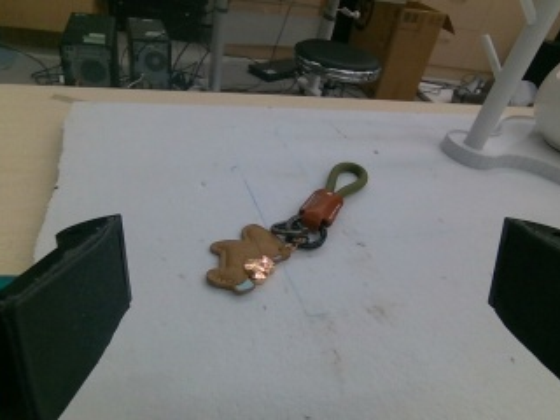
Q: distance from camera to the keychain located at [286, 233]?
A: The depth is 9.6 in.
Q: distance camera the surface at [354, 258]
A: Somewhere near 9.6 in.
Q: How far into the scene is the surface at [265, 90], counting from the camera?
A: Looks like 83.8 in.
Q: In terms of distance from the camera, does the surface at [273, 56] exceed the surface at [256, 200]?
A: yes
